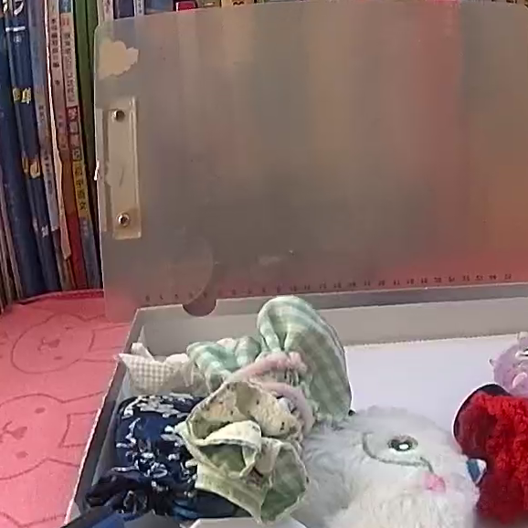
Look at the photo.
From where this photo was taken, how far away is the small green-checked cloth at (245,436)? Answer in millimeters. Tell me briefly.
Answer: Approximately 223 mm.
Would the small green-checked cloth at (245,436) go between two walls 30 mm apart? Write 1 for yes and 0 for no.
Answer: 0
